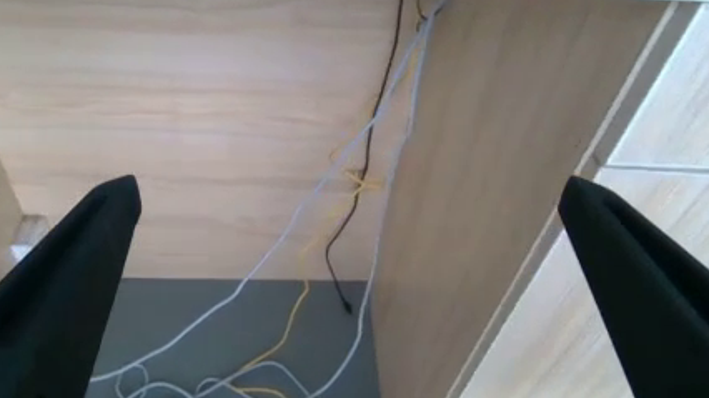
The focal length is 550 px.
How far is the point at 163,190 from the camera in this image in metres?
1.068

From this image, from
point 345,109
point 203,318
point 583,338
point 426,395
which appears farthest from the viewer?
point 203,318

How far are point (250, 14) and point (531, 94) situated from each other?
0.462m

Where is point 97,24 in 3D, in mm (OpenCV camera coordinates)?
(-378, -257, 830)

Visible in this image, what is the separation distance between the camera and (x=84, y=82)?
89.5cm

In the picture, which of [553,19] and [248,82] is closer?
[553,19]

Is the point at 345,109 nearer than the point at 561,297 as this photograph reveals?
No

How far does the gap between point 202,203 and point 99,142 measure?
224mm

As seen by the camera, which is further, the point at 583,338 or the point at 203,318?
the point at 203,318

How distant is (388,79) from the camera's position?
928mm

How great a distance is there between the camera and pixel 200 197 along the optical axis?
108.7 cm

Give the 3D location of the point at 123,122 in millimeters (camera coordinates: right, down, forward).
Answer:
(-390, -129, 954)

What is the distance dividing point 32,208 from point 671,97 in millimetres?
1074

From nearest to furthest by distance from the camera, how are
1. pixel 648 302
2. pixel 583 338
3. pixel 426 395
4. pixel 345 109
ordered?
pixel 648 302
pixel 583 338
pixel 426 395
pixel 345 109

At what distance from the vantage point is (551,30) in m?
0.526

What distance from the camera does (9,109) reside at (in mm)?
915

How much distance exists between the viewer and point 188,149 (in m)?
1.004

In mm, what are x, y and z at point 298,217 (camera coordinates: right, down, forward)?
(-109, 41, 1147)

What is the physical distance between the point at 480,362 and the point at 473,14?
41.4 centimetres

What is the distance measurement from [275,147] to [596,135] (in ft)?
2.151

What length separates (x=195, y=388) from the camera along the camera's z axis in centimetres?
109.4

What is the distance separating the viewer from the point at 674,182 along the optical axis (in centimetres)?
46.3

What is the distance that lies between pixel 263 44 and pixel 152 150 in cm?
29.4
